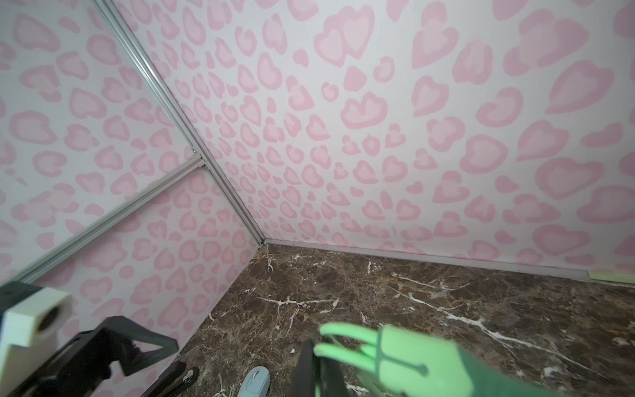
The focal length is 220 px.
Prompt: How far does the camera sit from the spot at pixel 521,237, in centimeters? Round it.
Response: 45 cm.

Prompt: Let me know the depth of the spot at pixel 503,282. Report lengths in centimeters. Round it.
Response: 45 cm.

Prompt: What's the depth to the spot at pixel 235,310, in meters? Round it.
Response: 0.70 m.

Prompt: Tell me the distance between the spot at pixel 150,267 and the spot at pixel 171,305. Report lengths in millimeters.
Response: 139 mm.

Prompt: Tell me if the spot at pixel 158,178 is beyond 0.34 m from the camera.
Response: Yes.

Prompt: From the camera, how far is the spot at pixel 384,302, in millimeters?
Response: 523 mm.

